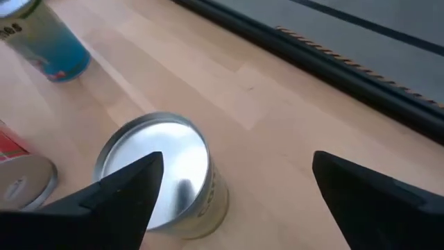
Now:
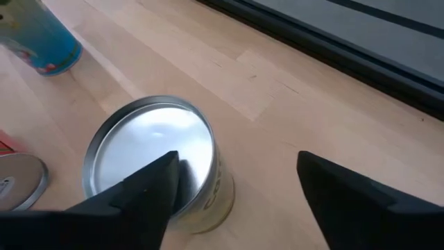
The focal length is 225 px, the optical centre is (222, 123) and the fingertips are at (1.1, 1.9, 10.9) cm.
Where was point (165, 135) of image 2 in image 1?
[167, 147]
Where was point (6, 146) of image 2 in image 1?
[20, 148]
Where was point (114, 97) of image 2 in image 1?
[121, 104]
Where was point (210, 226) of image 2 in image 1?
[203, 233]
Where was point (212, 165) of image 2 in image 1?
[207, 176]
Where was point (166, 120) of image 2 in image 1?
[168, 134]
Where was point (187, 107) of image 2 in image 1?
[185, 123]
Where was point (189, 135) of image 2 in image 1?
[187, 147]
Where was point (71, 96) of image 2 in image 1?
[80, 102]
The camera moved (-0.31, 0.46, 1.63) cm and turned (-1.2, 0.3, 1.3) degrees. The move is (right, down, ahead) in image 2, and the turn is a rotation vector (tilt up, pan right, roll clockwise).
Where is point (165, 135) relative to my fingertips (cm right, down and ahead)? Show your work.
Same point in image 1: (167, 147)
Lens distortion: small
Corrected for the turn = (167, 147) rotated by (1.2, -0.3, -1.3) degrees = (166, 144)
Disparity in y = 144 − 135 = 9 px, too small to triangulate
Depth by eye ≈ 11.6 cm
Right of the camera = (x − centre x) × depth ÷ focal length = (165 − 222) × 11.6 ÷ 225 = -2.9 cm
Down from the camera = (y − centre y) × depth ÷ focal length = (135 − 123) × 11.6 ÷ 225 = 0.6 cm
From the fingertips = (right, down, depth) − fingertips = (-2.9, 0.6, 11.6) − (1.1, 1.9, 10.9) = (-4.0, -1.3, 0.7) cm
Between the fingers? maybe
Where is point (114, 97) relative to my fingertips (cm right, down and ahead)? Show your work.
Same point in image 1: (121, 104)
Lens distortion: small
Corrected for the turn = (121, 104) rotated by (1.2, -0.3, -1.3) degrees = (119, 102)
Disparity in x = 119 − 114 = 5 px, too small to triangulate
Depth by eye ≈ 25.7 cm
Right of the camera = (x − centre x) × depth ÷ focal length = (114 − 222) × 25.7 ÷ 225 = -12.3 cm
Down from the camera = (y − centre y) × depth ÷ focal length = (97 − 123) × 25.7 ÷ 225 = -3.0 cm
From the fingertips = (right, down, depth) − fingertips = (-12.3, -3.0, 25.7) − (1.1, 1.9, 10.9) = (-13.4, -4.9, 14.8) cm
Between the fingers? no
